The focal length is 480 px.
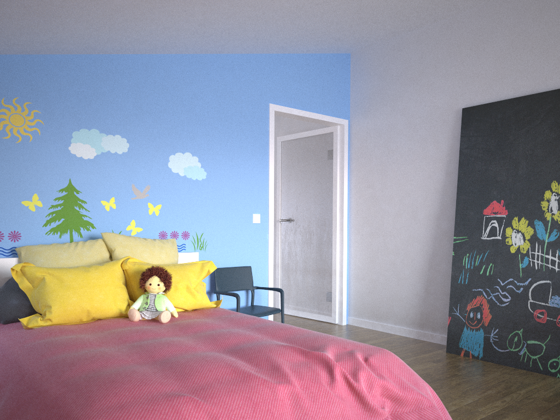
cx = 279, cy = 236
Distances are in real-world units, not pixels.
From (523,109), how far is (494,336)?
172 centimetres

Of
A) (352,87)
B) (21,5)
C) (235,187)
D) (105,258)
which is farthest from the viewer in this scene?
(352,87)

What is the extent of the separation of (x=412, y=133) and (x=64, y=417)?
12.5ft

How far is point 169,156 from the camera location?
12.4ft

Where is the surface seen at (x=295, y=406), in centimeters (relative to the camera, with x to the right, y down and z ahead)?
(6, 63, 180)

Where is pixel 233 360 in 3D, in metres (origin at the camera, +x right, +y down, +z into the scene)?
(-0.19, 0.51, 2.00)

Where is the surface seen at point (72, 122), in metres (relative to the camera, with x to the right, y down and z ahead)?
(-1.42, -0.78, 3.31)

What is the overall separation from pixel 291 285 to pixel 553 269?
2.82 m

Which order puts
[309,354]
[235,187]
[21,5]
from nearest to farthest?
[309,354]
[21,5]
[235,187]

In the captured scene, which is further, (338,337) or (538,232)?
(538,232)

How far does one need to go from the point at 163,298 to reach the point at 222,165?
1.57m

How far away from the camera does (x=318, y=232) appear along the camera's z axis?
5250mm

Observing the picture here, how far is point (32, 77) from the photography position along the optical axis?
314 cm

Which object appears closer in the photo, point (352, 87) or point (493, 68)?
point (493, 68)

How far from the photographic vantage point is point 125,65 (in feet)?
11.6

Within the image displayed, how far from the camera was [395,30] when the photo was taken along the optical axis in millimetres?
4308

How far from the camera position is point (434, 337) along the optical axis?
4278 millimetres

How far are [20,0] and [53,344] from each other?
161 centimetres

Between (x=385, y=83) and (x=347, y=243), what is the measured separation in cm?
162

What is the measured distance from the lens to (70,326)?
260 centimetres

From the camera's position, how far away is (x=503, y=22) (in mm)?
3791

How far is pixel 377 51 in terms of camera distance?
15.6 ft

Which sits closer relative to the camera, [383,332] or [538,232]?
[538,232]
